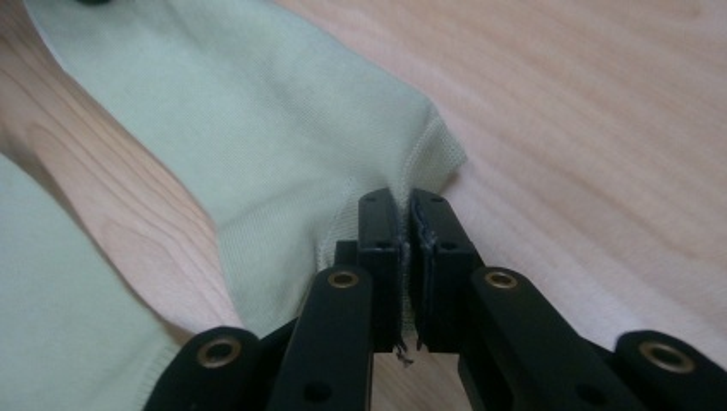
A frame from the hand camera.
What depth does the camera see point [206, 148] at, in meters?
0.124 meters
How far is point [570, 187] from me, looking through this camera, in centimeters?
12.6 centimeters
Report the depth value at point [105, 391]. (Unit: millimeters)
93 millimeters
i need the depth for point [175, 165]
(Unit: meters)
0.124 meters
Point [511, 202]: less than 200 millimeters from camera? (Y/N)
Y
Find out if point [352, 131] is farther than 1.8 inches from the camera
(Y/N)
Y
